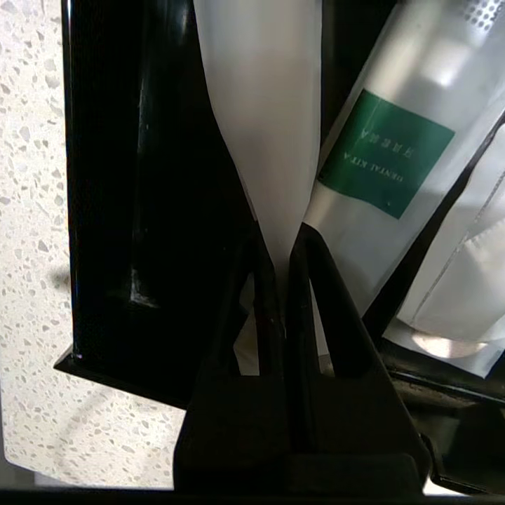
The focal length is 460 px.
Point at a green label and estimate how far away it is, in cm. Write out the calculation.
Location: (390, 146)
Edges: (363, 200), (408, 110)
Apparent size = √((408 - 363)² + (200 - 110)²) = 101 px
Physical size ≈ 2.7 cm
Distance = focal length × physical size / apparent size = 460 × 2.7 / 101 = 12.3 cm
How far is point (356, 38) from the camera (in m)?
0.125
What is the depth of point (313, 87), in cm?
11.7
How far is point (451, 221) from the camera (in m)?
0.121
